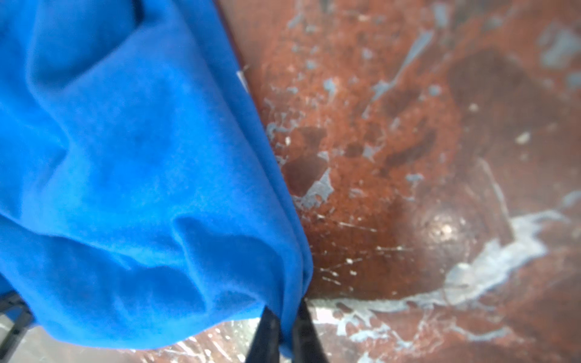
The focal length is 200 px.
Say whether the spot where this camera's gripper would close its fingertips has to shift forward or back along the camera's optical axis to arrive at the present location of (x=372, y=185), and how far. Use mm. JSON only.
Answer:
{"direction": "back", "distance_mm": 23}

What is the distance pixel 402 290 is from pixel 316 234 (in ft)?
0.127

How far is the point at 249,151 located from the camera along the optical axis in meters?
0.078

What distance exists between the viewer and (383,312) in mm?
86

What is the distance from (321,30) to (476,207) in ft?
0.231

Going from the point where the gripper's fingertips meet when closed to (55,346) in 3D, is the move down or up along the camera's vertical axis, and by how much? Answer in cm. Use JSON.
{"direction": "down", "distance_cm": 12.9}

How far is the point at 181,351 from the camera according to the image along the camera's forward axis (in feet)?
0.488

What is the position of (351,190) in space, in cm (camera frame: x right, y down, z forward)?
(2.5, 0.3, 7.5)

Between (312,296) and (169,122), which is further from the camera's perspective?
(312,296)

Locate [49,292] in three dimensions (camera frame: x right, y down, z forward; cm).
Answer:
(-12.1, 5.3, 10.5)

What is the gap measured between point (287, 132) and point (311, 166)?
1.5 cm

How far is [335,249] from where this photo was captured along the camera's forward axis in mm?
84

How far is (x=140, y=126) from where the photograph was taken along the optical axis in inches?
2.91

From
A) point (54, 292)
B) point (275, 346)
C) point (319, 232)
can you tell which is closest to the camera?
point (275, 346)

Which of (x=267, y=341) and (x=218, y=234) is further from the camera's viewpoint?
(x=218, y=234)

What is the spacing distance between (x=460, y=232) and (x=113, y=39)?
13.3 cm

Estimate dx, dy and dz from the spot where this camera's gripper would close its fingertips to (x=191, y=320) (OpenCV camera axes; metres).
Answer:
(-0.044, 0.012, 0.005)

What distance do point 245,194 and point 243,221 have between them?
1.1 cm

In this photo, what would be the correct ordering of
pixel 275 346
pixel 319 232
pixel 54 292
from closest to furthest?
pixel 275 346 → pixel 319 232 → pixel 54 292

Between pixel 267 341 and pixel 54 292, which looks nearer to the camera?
pixel 267 341

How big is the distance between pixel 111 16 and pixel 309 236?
0.103 metres

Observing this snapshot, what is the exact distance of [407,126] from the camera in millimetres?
63

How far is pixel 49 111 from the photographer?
75mm

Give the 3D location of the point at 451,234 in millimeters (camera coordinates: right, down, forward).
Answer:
(57, 16, 69)

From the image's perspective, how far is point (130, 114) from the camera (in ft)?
0.238

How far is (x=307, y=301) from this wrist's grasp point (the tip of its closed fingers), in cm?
1.3

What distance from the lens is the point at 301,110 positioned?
0.235 ft
